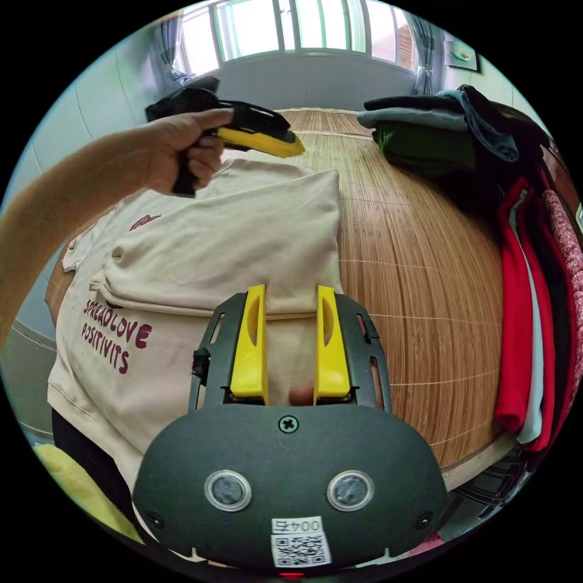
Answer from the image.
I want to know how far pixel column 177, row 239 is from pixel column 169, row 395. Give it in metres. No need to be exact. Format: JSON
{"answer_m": 0.20}
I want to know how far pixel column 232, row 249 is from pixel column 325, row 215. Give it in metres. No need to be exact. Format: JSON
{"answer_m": 0.12}
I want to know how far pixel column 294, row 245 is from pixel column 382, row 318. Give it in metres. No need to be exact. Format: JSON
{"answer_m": 0.12}
